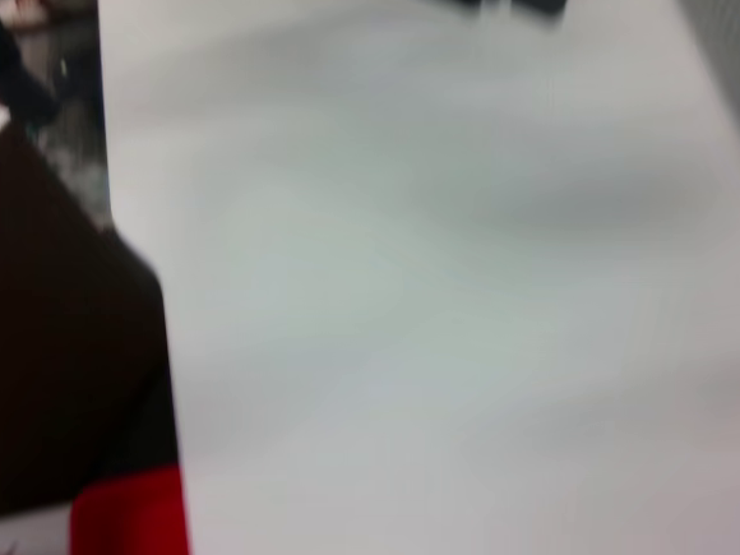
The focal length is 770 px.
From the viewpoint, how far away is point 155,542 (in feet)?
2.640

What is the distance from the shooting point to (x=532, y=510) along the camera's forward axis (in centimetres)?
33.2

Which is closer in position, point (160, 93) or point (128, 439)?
point (160, 93)

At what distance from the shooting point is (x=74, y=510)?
820 millimetres

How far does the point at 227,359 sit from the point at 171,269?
0.215ft

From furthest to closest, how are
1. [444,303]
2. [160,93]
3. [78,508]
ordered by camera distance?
[78,508]
[160,93]
[444,303]

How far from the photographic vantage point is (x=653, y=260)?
0.385m

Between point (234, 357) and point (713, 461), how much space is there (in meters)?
0.225

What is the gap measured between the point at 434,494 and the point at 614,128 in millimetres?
227

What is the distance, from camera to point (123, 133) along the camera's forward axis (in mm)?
474

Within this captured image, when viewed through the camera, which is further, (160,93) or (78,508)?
(78,508)

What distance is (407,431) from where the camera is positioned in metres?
0.357

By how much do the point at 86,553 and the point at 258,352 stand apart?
53.7cm

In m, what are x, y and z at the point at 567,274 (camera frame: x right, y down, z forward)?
(0.099, -0.001, 0.387)

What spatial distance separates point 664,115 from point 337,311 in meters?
0.213

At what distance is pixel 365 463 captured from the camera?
352mm

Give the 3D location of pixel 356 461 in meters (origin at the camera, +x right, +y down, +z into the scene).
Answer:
(-0.006, 0.084, 0.353)

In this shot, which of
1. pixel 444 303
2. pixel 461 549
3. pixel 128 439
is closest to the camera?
pixel 461 549

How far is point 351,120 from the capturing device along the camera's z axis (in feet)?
1.499

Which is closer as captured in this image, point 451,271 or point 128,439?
point 451,271

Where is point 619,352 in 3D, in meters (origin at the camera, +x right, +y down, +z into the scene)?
(0.117, 0.035, 0.363)

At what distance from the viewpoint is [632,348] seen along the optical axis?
1.191ft

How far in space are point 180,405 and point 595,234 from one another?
0.225 meters
